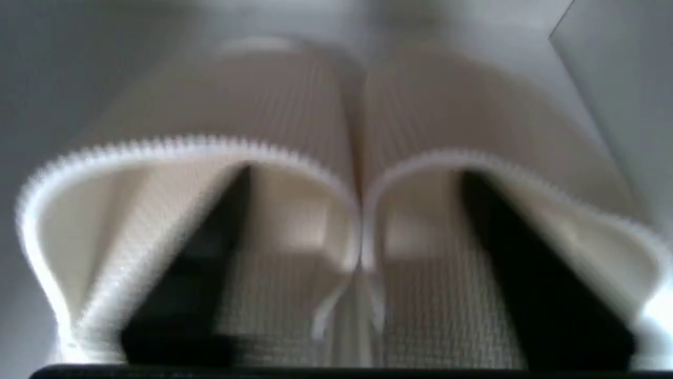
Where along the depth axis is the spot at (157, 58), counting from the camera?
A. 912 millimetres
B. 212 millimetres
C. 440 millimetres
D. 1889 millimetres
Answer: B
